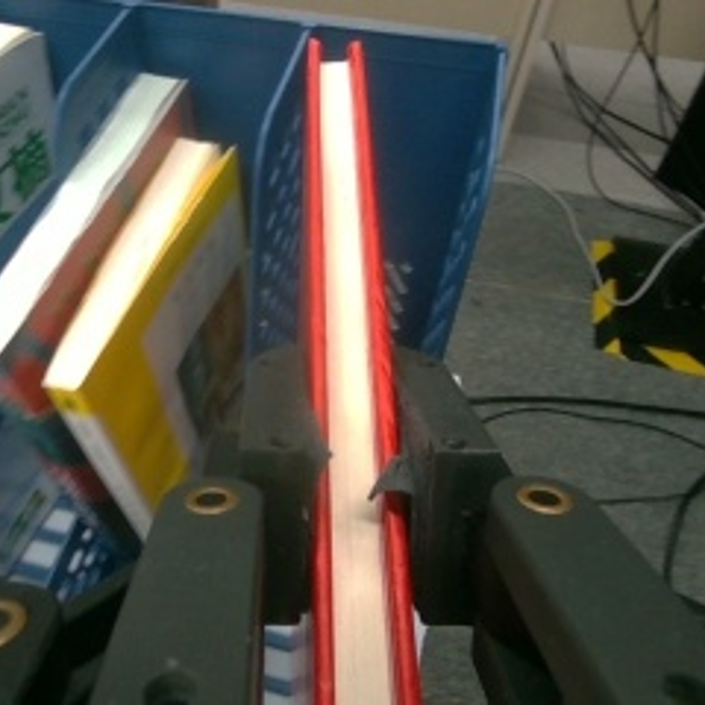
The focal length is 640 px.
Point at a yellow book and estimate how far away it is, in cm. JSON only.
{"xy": [145, 374], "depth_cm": 27.9}
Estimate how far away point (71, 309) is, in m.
0.248
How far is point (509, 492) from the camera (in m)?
0.072
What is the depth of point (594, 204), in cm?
153.6
